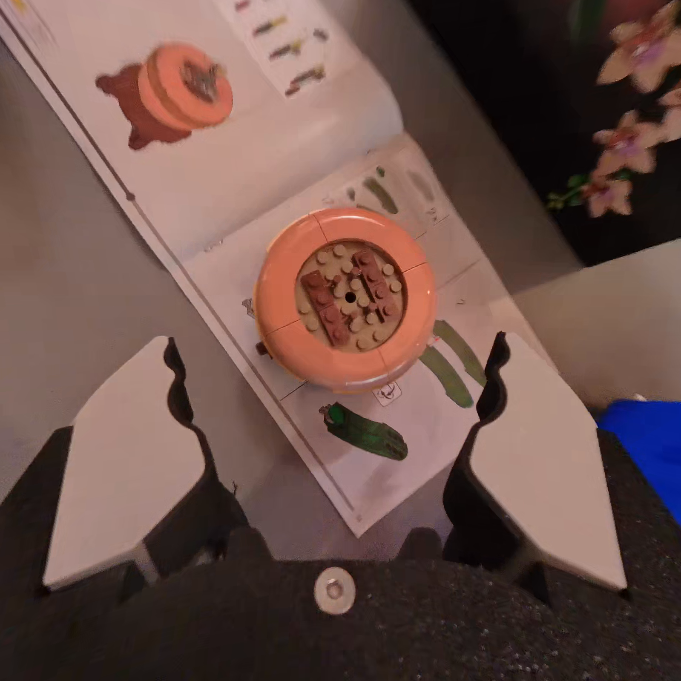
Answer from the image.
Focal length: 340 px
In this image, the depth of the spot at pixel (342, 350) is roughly 5.8 in.
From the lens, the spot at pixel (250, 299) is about 8.2 in away.
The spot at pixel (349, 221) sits 5.8 in from the camera.
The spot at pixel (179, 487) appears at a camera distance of 2.6 in.
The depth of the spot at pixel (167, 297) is 7.9 in.
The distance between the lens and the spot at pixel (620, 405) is 8.9 in.
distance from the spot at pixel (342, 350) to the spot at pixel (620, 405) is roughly 8.0 in
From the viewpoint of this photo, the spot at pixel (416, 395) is 8.7 in away.
